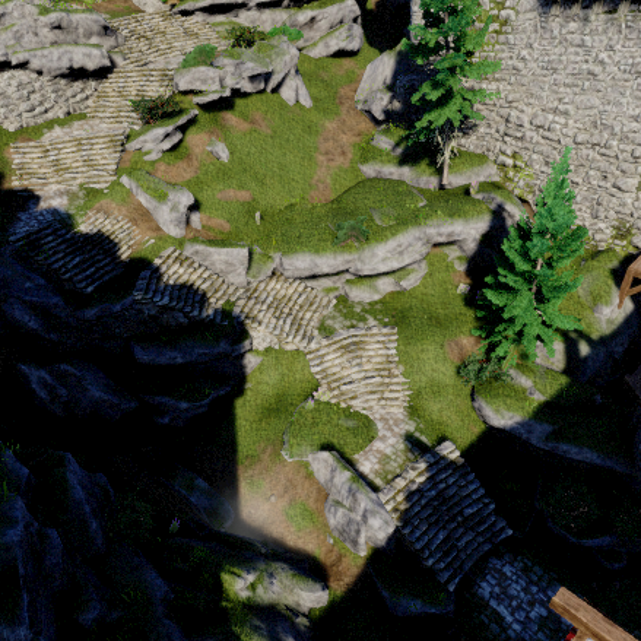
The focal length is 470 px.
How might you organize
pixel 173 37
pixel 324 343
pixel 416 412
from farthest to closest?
pixel 173 37 > pixel 324 343 > pixel 416 412

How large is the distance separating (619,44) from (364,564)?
23.1m

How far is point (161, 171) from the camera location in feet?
79.1

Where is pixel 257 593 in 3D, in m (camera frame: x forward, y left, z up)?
(14.48, 2.08, -9.06)

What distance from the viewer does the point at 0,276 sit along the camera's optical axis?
1827cm

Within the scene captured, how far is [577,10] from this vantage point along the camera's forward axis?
21.0 metres

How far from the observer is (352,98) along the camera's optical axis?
3125 centimetres

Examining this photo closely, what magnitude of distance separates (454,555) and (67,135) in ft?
89.4

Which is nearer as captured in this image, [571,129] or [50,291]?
[50,291]

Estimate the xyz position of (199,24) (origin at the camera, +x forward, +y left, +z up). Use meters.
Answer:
(31.68, 7.72, 18.46)

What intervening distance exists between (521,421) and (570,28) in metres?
16.8

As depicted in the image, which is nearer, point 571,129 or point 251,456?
point 251,456

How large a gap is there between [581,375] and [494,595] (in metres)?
10.7

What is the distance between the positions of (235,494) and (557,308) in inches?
635

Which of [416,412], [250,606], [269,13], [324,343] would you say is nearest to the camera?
[250,606]

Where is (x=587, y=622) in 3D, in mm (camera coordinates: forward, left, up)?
(6387, -3861, -4389)

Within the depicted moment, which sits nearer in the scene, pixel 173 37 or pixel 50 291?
pixel 50 291

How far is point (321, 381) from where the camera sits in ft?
67.7

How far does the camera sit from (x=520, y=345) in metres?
19.9

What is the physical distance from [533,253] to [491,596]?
1253cm

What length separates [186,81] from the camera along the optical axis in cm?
2557

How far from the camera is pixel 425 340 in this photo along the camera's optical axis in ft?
68.9

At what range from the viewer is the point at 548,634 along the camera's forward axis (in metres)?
14.5
